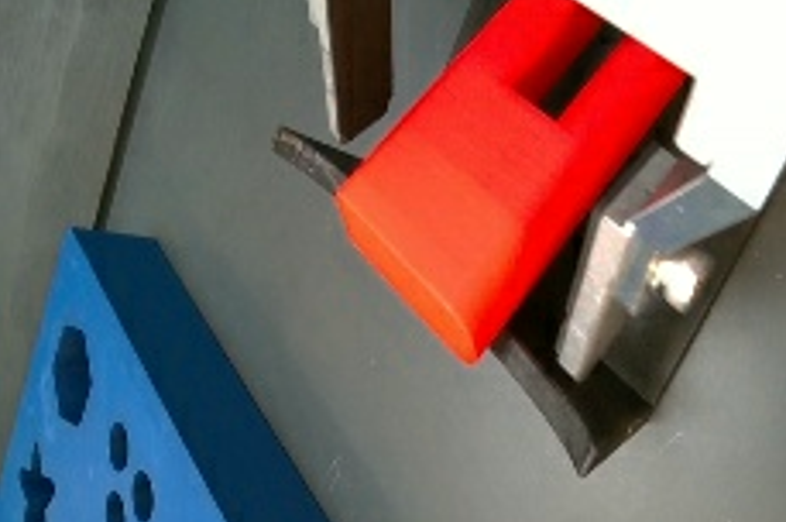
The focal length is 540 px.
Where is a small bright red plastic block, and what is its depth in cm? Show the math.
Pixel: (478, 190)
Edges: (419, 102), (579, 221)
Apparent span = √((579 − 419)² + (221 − 102)²) = 199 px
True span ≈ 5.2 cm
Depth = focal length × true span ÷ apparent span = 540 × 5.2 ÷ 199 = 14.1 cm
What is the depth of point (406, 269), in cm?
13.6
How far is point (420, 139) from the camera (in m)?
0.149
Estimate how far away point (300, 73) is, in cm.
26.8
